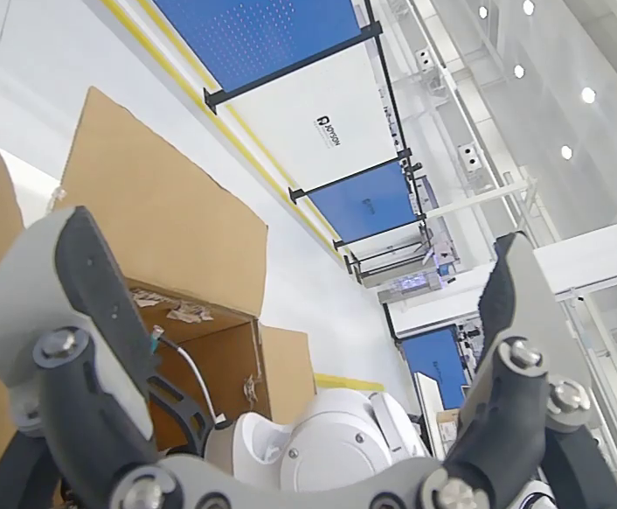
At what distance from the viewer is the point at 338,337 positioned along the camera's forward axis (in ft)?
13.00

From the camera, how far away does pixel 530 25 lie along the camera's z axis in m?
6.66

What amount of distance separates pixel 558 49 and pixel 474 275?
3832mm

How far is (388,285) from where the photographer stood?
6179 millimetres

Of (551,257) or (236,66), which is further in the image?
(551,257)

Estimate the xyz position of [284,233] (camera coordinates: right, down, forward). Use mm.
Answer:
(-186, -173, 3340)

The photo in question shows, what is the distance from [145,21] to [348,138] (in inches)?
64.13

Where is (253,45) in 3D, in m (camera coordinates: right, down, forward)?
(-0.314, -1.191, 2.275)

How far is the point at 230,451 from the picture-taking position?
313mm

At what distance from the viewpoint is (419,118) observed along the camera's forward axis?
24.024ft

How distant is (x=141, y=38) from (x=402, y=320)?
5.72 m

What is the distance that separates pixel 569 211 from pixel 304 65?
5.95m

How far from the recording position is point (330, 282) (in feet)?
14.07

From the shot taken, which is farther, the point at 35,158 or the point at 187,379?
the point at 35,158

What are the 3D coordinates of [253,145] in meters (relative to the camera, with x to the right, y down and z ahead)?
(-0.403, -0.813, 3.065)

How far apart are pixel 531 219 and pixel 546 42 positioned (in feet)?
9.54

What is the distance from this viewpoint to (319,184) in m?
3.68

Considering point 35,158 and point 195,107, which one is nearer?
point 35,158

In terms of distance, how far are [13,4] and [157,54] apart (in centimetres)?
87.5

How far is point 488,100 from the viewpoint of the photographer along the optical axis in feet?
24.26

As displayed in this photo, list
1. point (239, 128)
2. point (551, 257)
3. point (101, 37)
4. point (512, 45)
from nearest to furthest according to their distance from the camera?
point (101, 37) → point (239, 128) → point (551, 257) → point (512, 45)

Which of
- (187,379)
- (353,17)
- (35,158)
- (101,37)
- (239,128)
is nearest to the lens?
(187,379)

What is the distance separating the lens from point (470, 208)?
725.3cm
